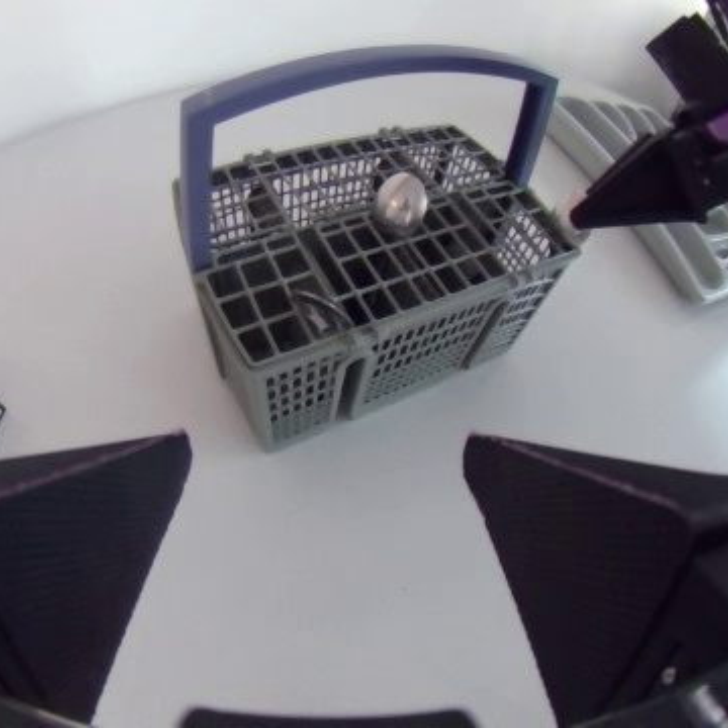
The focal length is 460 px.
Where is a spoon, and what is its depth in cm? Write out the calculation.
Location: (403, 197)
Edge pixels: (382, 182), (422, 222)
Apparent size = √((422 − 382)² + (222 − 182)²) = 57 px
Real size ≈ 3.0 cm
Depth = focal length × real size ÷ apparent size = 460 × 3.0 ÷ 57 = 24.2 cm
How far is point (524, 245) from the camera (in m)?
0.26
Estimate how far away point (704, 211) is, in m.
0.16
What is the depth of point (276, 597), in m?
0.24
